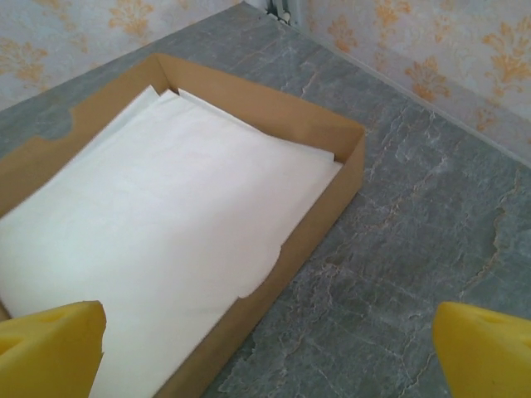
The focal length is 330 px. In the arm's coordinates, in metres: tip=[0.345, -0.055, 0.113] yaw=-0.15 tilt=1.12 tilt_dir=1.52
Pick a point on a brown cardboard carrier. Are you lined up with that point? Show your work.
Brown cardboard carrier: pixel (284, 116)
Going straight down, the gripper lands at: (307, 376)
Offset right in the image ≈ 0.000 m
Offset up in the image ≈ 0.160 m
Image right, in the arm's axes = (cos(yaw), sin(yaw)) = (cos(-0.15), sin(-0.15)) = (0.989, -0.149)
Image up, in the arm's axes = (-sin(yaw), cos(yaw)) = (0.149, 0.989)
Move = offset right × image right + offset up × image up = 0.000 × (0.989, -0.149) + 0.160 × (0.149, 0.989) = (0.024, 0.158) m
New position = tip + move = (0.345, -0.055) + (0.024, 0.158) = (0.369, 0.103) m
Distance to move = √(0.024² + 0.158²) = 0.160 m
Lined up (within 0.02 m)? 0.160 ≥ 0.02, so no
